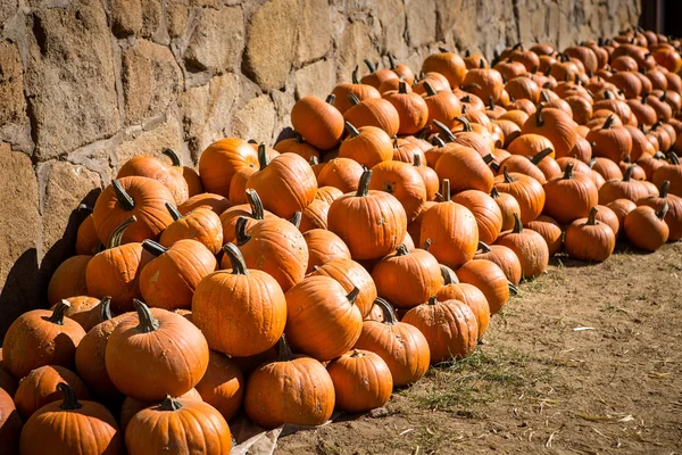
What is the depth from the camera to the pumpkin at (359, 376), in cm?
343.8
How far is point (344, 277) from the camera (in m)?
3.742
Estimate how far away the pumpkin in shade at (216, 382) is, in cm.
321.3
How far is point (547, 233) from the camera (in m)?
5.672
